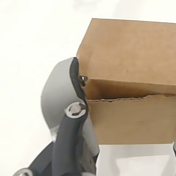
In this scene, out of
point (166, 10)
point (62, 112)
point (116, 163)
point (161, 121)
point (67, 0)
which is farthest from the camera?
point (67, 0)

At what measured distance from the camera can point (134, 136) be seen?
0.439 feet

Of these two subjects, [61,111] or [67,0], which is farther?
[67,0]

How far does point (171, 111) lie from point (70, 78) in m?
0.07

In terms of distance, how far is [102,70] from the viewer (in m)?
0.11

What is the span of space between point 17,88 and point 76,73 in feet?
0.69

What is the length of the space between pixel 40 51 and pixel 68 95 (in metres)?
0.25

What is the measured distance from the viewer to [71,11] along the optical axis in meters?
0.36

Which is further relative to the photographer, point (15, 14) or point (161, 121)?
point (15, 14)

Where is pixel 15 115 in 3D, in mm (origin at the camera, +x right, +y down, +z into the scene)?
(-96, 37, 269)

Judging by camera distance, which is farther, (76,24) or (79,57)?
(76,24)

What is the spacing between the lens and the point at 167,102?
4.01 inches

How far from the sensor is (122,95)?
108 millimetres

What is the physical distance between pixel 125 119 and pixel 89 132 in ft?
0.11

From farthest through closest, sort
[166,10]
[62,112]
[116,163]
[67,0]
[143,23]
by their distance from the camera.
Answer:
[67,0] > [166,10] > [116,163] > [143,23] > [62,112]

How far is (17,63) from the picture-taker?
0.32 m

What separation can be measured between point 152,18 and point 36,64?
0.22m

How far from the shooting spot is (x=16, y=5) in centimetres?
41.3

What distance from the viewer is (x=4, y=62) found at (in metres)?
0.33

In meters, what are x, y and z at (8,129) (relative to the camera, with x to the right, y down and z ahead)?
(-0.101, 0.054, 0.260)

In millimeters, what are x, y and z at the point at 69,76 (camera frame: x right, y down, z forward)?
(-10, -6, 102)

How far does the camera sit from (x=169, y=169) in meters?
0.18
